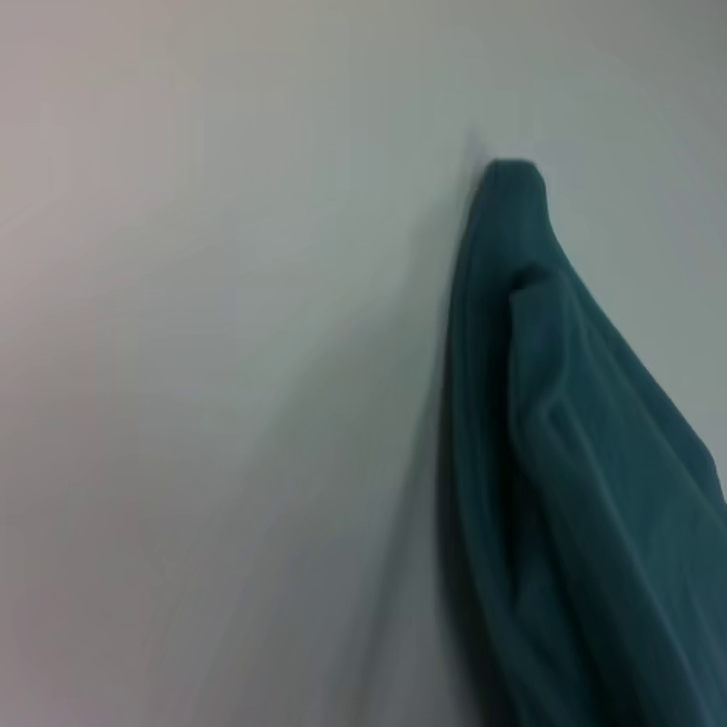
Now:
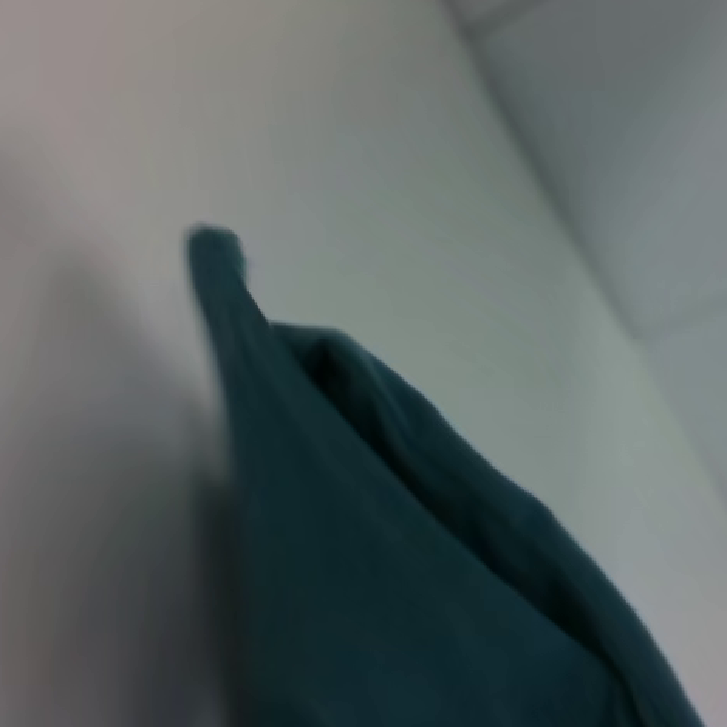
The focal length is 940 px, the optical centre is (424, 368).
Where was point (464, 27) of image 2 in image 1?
out of view
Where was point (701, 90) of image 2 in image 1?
out of view
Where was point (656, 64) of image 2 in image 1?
out of view
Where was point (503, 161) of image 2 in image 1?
out of view
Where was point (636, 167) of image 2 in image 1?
out of view
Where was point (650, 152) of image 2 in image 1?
out of view
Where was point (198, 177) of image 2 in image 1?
out of view
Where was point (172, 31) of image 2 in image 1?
out of view
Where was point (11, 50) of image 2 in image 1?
out of view
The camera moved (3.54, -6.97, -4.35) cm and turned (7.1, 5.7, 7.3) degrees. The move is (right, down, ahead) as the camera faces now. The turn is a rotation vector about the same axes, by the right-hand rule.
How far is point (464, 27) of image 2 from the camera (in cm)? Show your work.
Match in image 1: out of view, so can't triangulate
Depth by eye ≈ 84.9 cm
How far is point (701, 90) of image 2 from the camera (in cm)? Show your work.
Match in image 1: out of view, so can't triangulate
Depth by eye ≈ 85.1 cm
